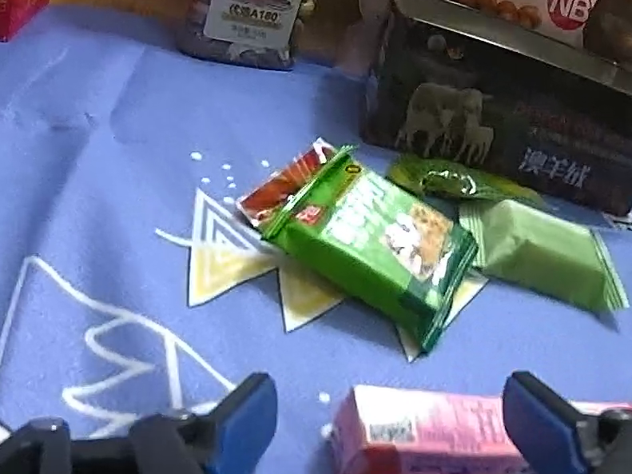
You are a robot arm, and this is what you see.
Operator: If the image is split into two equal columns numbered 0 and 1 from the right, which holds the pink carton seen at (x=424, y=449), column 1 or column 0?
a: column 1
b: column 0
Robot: b
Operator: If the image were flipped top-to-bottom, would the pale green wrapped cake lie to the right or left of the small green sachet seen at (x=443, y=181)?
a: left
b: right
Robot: b
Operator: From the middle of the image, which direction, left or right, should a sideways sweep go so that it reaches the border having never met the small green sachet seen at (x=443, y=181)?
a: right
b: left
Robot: b
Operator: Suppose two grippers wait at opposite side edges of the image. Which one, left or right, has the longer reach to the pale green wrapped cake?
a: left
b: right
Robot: a
